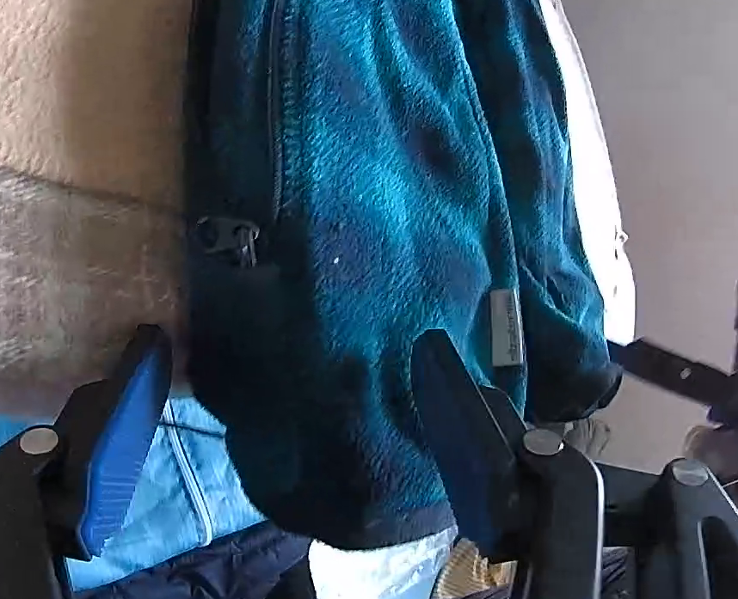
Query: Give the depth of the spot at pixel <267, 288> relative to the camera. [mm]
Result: It's 110 mm away.
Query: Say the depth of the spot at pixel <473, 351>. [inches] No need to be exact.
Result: It's 6 in away.
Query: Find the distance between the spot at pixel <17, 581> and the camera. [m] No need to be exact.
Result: 0.05 m from the camera.
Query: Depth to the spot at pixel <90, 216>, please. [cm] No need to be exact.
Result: 10 cm, roughly.
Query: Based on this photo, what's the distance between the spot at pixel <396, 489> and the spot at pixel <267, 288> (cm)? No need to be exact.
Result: About 6 cm.
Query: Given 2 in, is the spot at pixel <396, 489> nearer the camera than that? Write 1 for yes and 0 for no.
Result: 0
